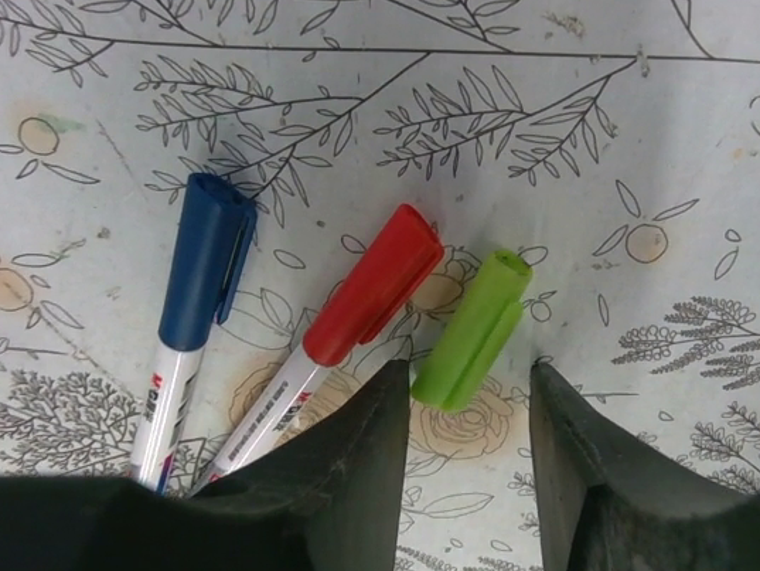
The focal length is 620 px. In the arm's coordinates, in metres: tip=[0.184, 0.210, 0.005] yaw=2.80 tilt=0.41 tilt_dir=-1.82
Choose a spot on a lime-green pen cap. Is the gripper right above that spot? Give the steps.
Lime-green pen cap: pixel (486, 318)
Spot straight below the gripper: (468, 374)
Gap right in the picture ≈ 0.004 m
Gap up in the picture ≈ 0.018 m
Picture right, in the arm's axes = (cos(yaw), sin(yaw)) = (cos(2.80), sin(2.80)) = (-0.942, 0.335)
Picture up, in the arm's axes = (-sin(yaw), cos(yaw)) = (-0.335, -0.942)
Move = gap right · picture right + gap up · picture up = 0.004 · (-0.942, 0.335) + 0.018 · (-0.335, -0.942) = (-0.010, -0.016) m
New position = tip + move = (0.184, 0.210) + (-0.010, -0.016) = (0.174, 0.194) m
Length of the move = √((-0.010)² + (-0.016)²) = 0.019 m
Lined up (within 0.02 m)? 0.019 < 0.02, so yes
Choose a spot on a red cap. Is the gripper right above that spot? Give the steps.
Red cap: pixel (402, 257)
Spot straight below the gripper: (468, 374)
Gap right in the picture ≈ -0.013 m
Gap up in the picture ≈ 0.035 m
Picture right, in the arm's axes = (cos(yaw), sin(yaw)) = (cos(2.80), sin(2.80)) = (-0.942, 0.335)
Picture up, in the arm's axes = (-sin(yaw), cos(yaw)) = (-0.335, -0.942)
Move = gap right · picture right + gap up · picture up = -0.013 · (-0.942, 0.335) + 0.035 · (-0.335, -0.942) = (0.001, -0.037) m
New position = tip + move = (0.184, 0.210) + (0.001, -0.037) = (0.185, 0.173) m
Length of the move = √(0.001² + (-0.037)²) = 0.037 m
Lined up (within 0.02 m)? 0.037 ≥ 0.02, so no
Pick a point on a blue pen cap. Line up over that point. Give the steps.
Blue pen cap: pixel (214, 235)
Spot straight below the gripper: (468, 374)
Gap right in the picture ≈ -0.052 m
Gap up in the picture ≈ 0.039 m
Picture right, in the arm's axes = (cos(yaw), sin(yaw)) = (cos(2.80), sin(2.80)) = (-0.942, 0.335)
Picture up, in the arm's axes = (-sin(yaw), cos(yaw)) = (-0.335, -0.942)
Move = gap right · picture right + gap up · picture up = -0.052 · (-0.942, 0.335) + 0.039 · (-0.335, -0.942) = (0.036, -0.054) m
New position = tip + move = (0.184, 0.210) + (0.036, -0.054) = (0.220, 0.156) m
Length of the move = √(0.036² + (-0.054)²) = 0.065 m
Lined up to begin with (within 0.02 m)? 0.065 ≥ 0.02, so no
